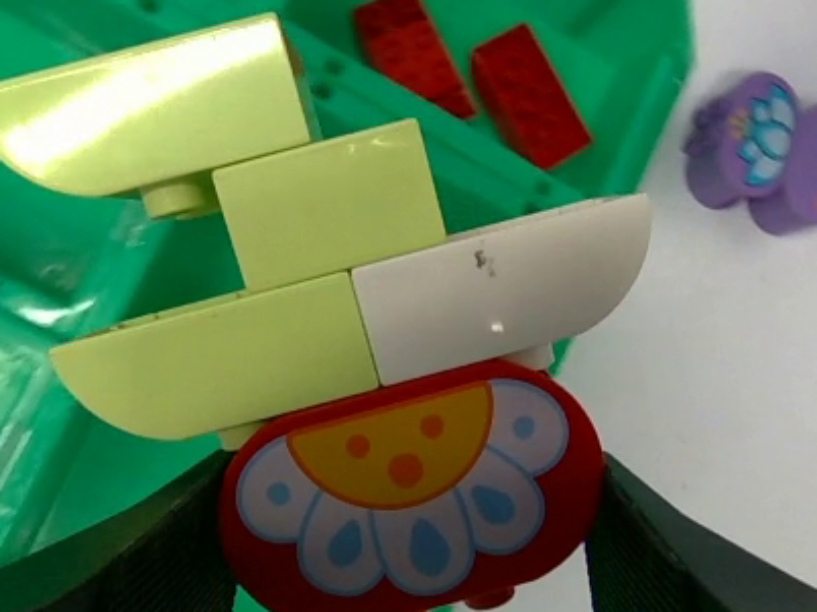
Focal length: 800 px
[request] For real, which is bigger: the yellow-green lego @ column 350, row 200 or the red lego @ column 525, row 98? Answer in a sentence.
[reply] Comparing the yellow-green lego @ column 350, row 200 and the red lego @ column 525, row 98, the one that measures more along its longest axis is the red lego.
